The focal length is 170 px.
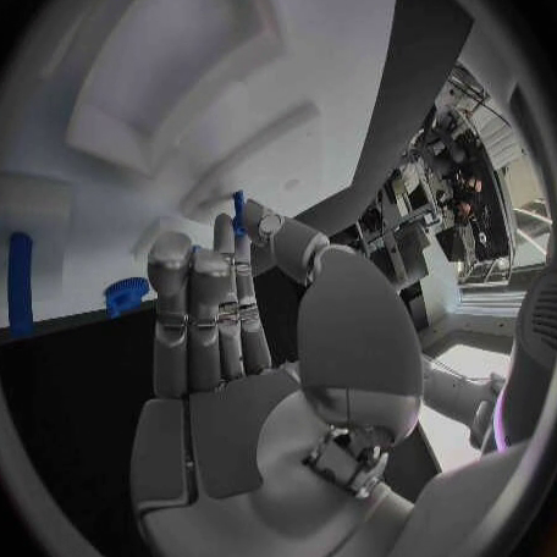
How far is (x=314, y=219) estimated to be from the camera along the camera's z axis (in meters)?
0.309

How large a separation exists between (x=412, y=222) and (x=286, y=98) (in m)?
1.509

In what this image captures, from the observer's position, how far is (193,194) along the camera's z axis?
9.9 cm

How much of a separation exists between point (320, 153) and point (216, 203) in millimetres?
90

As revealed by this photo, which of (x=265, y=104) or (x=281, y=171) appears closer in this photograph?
(x=265, y=104)

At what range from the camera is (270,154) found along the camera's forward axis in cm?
9.5

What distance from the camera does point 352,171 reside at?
0.174m

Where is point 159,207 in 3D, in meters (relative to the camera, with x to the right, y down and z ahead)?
(-0.083, -0.040, 0.092)

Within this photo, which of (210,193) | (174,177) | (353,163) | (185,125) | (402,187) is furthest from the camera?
(402,187)

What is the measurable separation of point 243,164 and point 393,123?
0.505ft

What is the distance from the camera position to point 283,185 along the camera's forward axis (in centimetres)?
14.0

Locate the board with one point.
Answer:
(167, 106)

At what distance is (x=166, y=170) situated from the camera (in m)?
0.071

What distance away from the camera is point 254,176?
0.357ft

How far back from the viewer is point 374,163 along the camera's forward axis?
0.180m

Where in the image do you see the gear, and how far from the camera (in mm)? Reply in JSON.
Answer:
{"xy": [127, 292], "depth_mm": 147}

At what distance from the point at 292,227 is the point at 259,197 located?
2.77 inches

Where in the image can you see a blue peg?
[21,285]

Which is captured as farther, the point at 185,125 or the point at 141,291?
the point at 141,291

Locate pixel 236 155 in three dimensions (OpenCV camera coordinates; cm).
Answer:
(-2.5, -6.0, 8.6)
